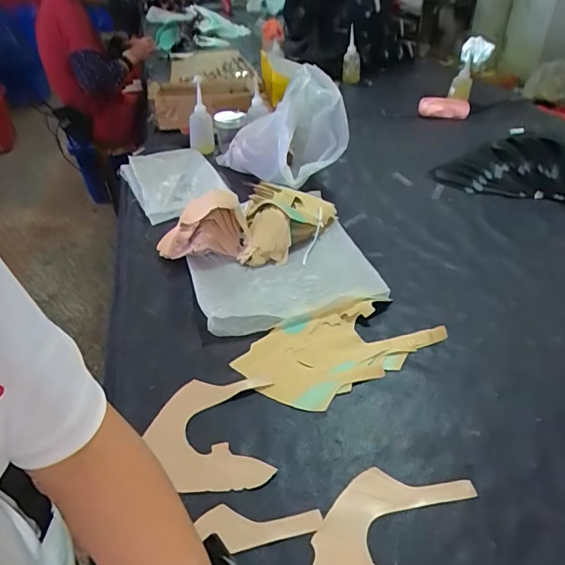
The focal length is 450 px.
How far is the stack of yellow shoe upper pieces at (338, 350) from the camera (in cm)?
63.4
